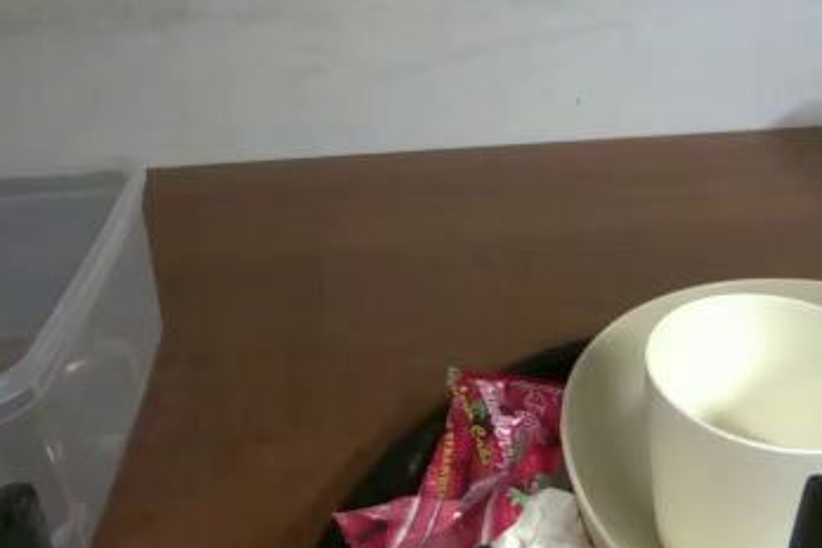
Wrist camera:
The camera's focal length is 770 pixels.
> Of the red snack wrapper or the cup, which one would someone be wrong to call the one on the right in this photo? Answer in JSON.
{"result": "the red snack wrapper"}
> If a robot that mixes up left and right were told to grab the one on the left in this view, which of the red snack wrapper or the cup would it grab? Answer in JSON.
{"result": "the cup"}
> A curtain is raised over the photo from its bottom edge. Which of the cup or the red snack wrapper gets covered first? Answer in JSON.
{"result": "the red snack wrapper"}
